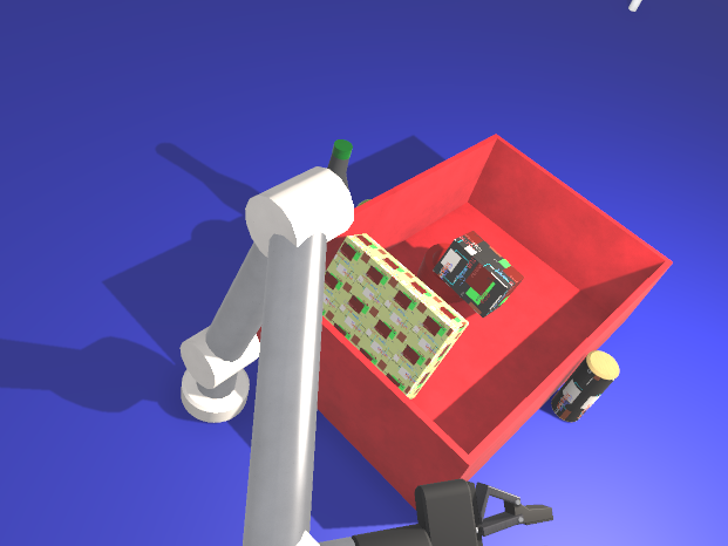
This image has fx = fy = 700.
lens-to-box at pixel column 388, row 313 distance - 1.03 metres
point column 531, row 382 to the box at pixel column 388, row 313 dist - 0.31 metres
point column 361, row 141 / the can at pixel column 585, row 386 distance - 0.73 metres
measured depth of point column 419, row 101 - 1.67 metres
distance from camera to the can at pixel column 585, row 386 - 1.06 metres
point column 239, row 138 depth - 1.42 metres
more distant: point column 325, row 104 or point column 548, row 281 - Point column 325, row 104
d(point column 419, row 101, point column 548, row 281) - 0.58 metres
